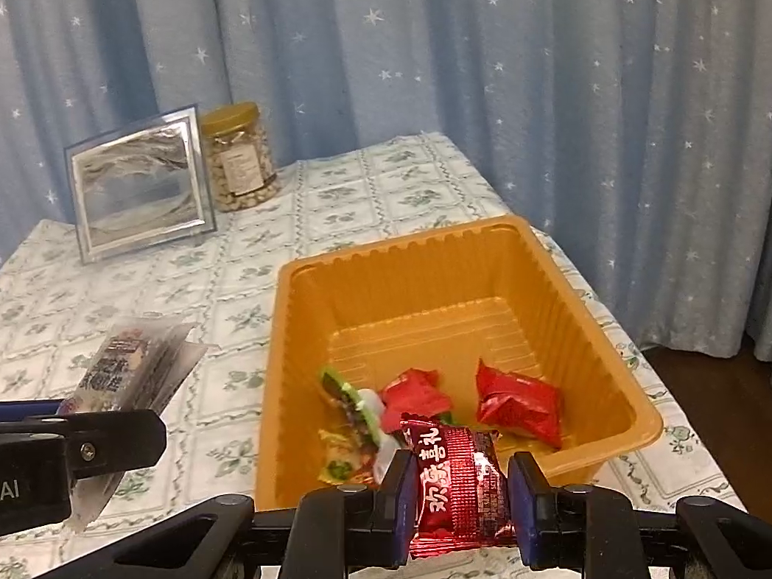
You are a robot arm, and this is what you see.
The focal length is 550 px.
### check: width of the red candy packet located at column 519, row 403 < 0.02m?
no

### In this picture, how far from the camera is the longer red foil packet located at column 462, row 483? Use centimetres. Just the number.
13.6

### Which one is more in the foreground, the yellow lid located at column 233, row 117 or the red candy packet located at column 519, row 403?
red candy packet

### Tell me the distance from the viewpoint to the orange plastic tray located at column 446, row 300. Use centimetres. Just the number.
48.1

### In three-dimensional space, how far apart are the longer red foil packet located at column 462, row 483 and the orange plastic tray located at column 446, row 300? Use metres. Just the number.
0.351

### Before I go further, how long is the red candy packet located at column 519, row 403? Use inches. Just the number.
2.2

